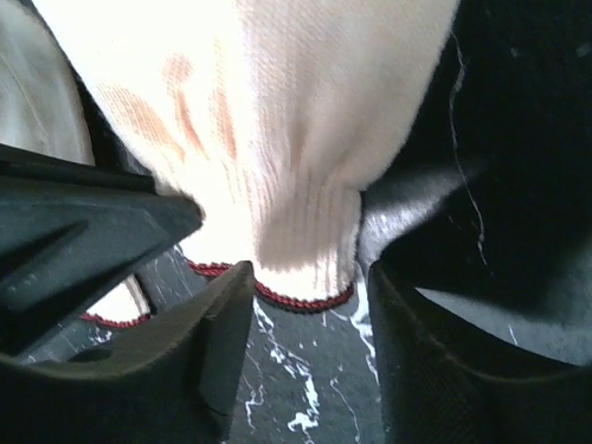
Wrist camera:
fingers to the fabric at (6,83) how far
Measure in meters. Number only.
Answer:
0.151
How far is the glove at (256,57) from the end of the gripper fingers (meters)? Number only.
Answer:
0.069
